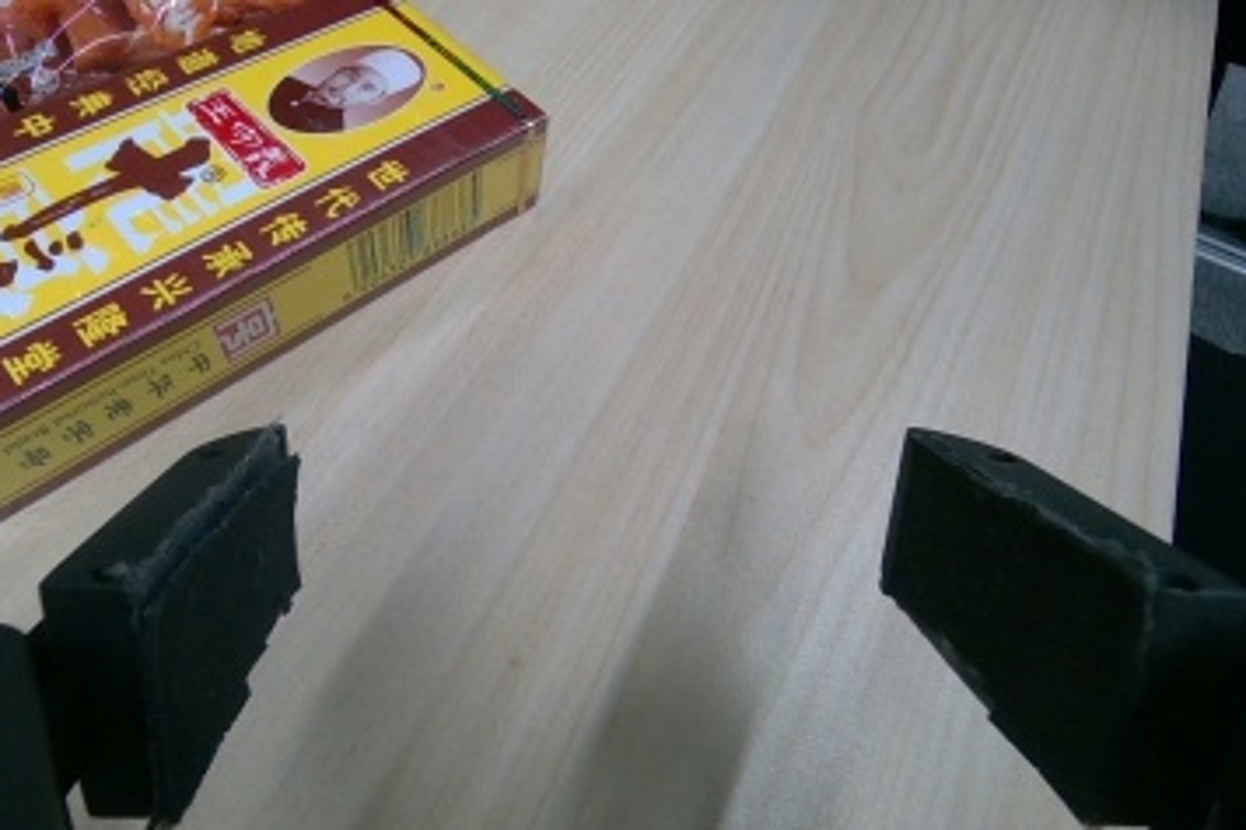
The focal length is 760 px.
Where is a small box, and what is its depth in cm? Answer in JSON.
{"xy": [68, 267], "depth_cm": 12.2}
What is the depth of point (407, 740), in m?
0.114
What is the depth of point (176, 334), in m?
0.122
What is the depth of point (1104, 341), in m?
0.166
